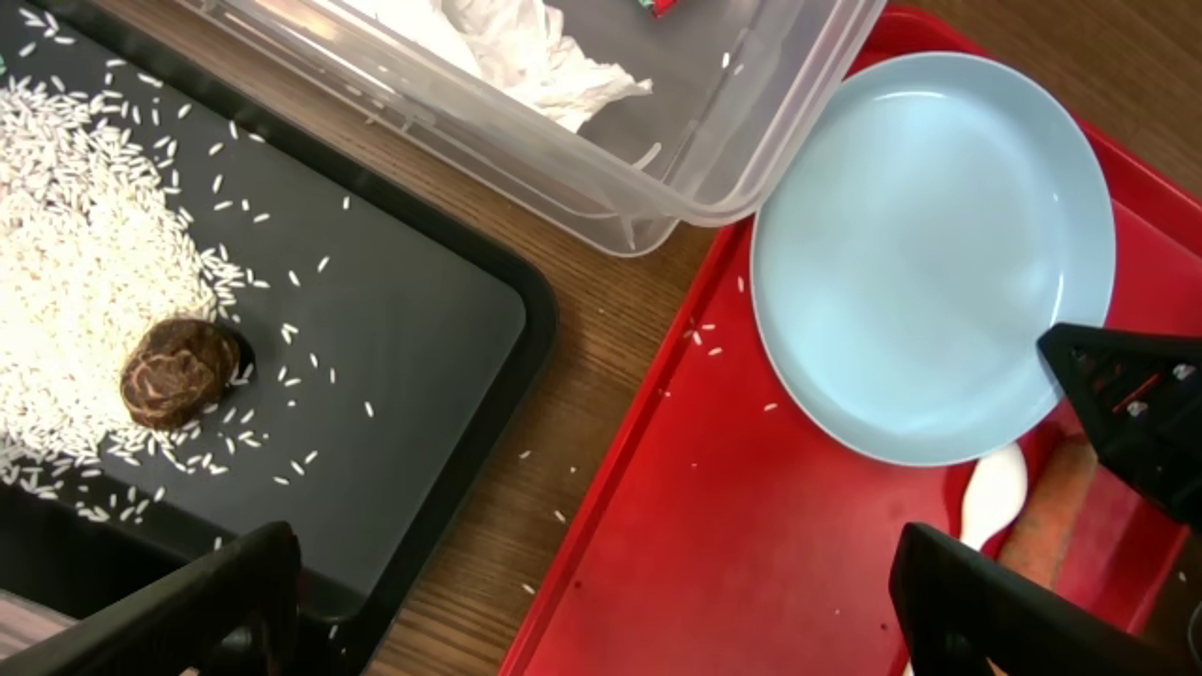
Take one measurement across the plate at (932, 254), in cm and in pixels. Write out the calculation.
True span ≈ 18.5 cm
Opposite edges: (829, 433), (1045, 91)
Span in the image = √((1045 − 829)² + (433 − 91)²) = 404 px
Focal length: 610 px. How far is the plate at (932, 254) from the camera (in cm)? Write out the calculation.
Depth = focal length × true span / span in the image = 610 × 18.5 / 404 = 27.9 cm
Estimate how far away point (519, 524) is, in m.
0.272
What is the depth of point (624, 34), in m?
0.257
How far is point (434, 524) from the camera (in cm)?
25.9
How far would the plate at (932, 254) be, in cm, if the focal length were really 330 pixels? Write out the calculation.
Depth = focal length × true span / span in the image = 330 × 18.5 / 404 = 15.1 cm
